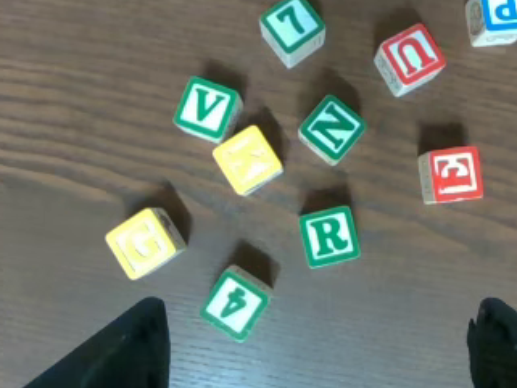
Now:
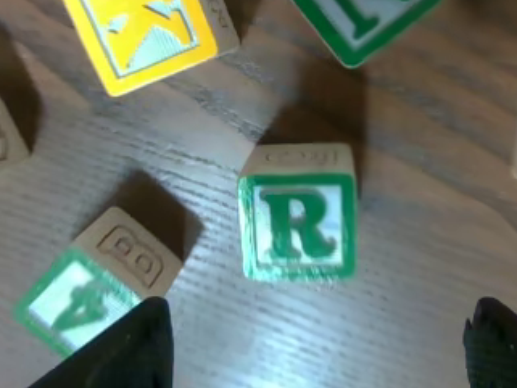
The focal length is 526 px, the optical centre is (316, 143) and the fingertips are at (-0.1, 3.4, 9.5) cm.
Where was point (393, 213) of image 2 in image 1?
[374, 238]
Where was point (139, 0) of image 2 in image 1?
[247, 152]
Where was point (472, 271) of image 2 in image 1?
[423, 260]
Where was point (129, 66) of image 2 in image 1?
[245, 180]
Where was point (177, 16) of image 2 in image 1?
[263, 156]
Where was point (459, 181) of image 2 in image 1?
[401, 213]
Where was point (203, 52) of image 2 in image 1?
[275, 168]
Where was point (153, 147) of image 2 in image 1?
[248, 229]
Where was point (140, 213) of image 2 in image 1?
[245, 264]
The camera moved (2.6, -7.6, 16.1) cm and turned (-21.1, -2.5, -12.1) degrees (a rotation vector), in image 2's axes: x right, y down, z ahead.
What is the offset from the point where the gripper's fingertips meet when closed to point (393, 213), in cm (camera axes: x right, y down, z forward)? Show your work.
In image 1: (374, 238)
Lens distortion: small
Without the rotation = (374, 238) rotated by (21.1, 2.5, 12.1) degrees = (397, 56)
Disparity in y = 56 − 213 = -157 px
Pixels from centre = 56 − 143 = -87 px
Depth = (focal length × move down − pixels from centre × move ahead) ÷ disparity = (526 × (-7.6) − (-87) × 16.1) ÷ (-157) = (-3997.6 − (-1400.7)) ÷ (-157) = -2596.9 ÷ (-157) = 16.5 cm
Right of the camera = (x − centre x) × depth ÷ focal length = (393 − 316) × 16.5 ÷ 526 = 2.4 cm
Down from the camera = (y − centre y) × depth ÷ focal length = (213 − 143) × 16.5 ÷ 526 = 2.2 cm
Offset = (right, down, depth) − fingertips = (2.4, 2.2, 16.5) − (-0.1, 3.4, 9.5) = (2.5, -1.2, 7.0) cm
Would closing now pinch that exact spot? no
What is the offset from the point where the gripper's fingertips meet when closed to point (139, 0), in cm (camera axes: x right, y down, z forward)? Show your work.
In image 1: (247, 152)
Lens distortion: small
Without the rotation = (247, 152) rotated by (21.1, 2.5, 12.1) degrees = (287, -61)
Disparity in x = 287 − 139 = 148 px
Pixels from centre = 287 − 316 = -29 px
Depth = (focal length × move right − pixels from centre × move ahead) ÷ disparity = (526 × 2.6 − (-29) × 16.1) ÷ 148 = (1367.6 − (-466.9)) ÷ 148 = 1834.5 ÷ 148 = 12.4 cm
Right of the camera = (x − centre x) × depth ÷ focal length = (139 − 316) × 12.4 ÷ 526 = -4.2 cm
Down from the camera = (y − centre y) × depth ÷ focal length = (0 − 143) × 12.4 ÷ 526 = -3.4 cm
Offset = (right, down, depth) − fingertips = (-4.2, -3.4, 12.4) − (-0.1, 3.4, 9.5) = (-4.1, -6.8, 2.9) cm
Would closing now pinch that exact spot? no
